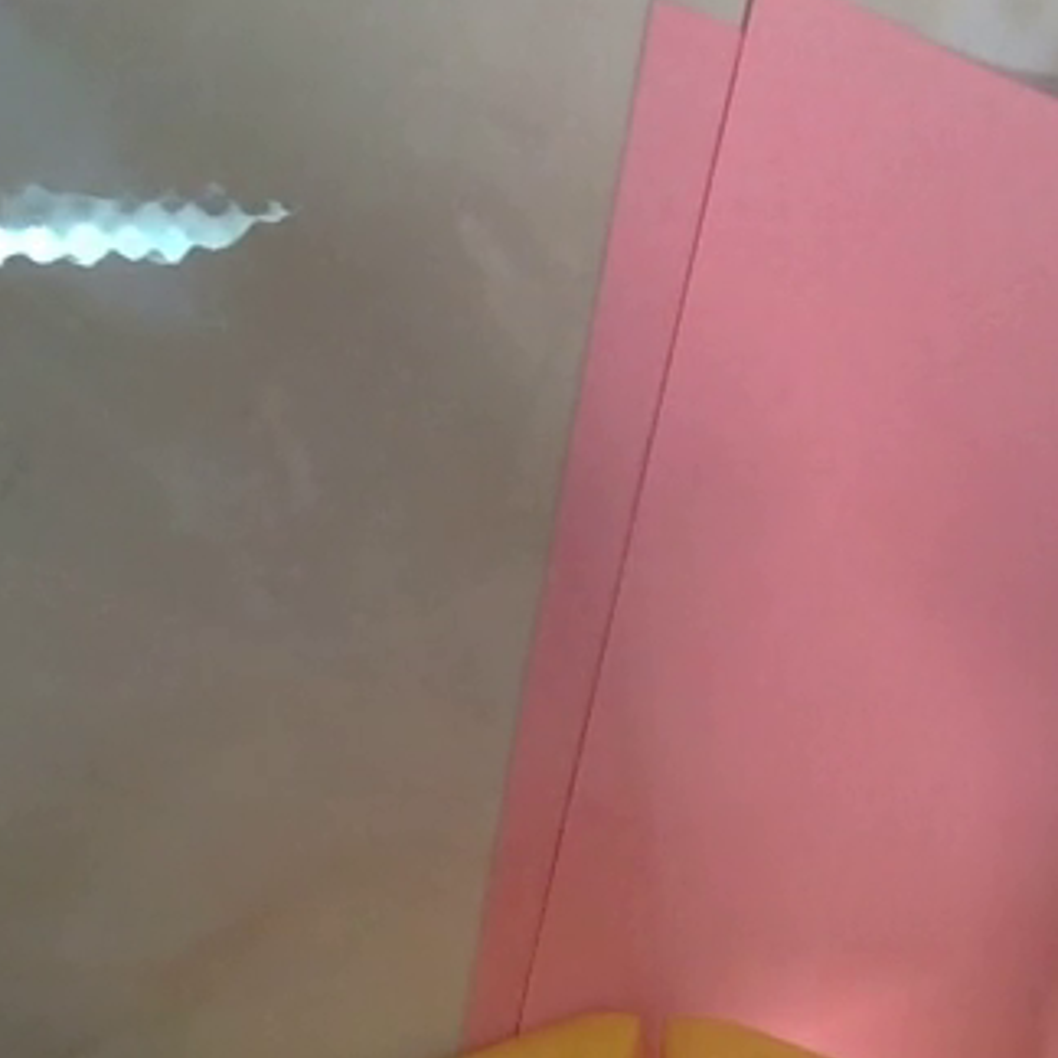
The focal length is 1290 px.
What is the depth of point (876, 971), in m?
0.10
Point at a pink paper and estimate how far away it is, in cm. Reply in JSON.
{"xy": [684, 70], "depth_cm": 6.9}
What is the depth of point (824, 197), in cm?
7.8
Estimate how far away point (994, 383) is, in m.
0.09
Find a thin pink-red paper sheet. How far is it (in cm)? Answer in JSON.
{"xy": [1056, 455], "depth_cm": 9.8}
